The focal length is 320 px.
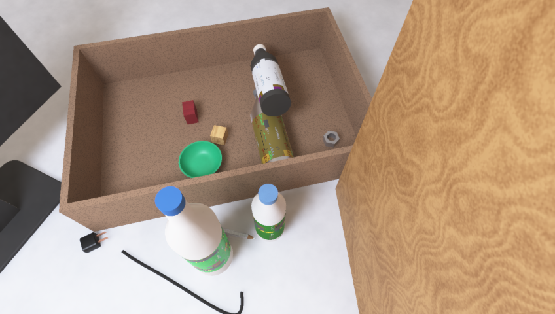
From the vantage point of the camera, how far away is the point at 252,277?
61.0 cm

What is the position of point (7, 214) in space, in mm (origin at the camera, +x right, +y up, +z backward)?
(-530, -114, -637)

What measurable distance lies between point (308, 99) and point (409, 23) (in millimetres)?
497

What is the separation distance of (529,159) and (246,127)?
2.050ft

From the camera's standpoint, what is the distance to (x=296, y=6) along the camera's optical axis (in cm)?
98.0

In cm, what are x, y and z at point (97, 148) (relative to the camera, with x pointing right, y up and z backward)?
(-39.6, 1.8, -71.2)

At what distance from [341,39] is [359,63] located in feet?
0.488

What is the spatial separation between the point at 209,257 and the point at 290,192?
25.2 centimetres

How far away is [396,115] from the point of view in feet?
1.179

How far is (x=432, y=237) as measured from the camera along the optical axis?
0.301 meters

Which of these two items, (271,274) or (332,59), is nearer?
(271,274)

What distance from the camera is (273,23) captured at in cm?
78.8

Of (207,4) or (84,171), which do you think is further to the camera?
(207,4)

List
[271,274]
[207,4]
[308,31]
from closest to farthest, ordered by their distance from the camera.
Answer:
[271,274]
[308,31]
[207,4]

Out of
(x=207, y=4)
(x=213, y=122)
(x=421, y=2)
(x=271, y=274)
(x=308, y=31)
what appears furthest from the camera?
(x=207, y=4)

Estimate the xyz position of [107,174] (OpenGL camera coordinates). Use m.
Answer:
(-0.371, -0.039, -0.706)

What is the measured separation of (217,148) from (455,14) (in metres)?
0.542

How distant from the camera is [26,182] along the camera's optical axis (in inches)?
27.14

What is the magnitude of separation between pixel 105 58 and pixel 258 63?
1.212 ft

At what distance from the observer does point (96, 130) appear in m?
0.728

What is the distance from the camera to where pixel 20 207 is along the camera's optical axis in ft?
2.172

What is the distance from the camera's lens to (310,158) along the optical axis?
595 millimetres

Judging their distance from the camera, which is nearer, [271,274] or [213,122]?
[271,274]
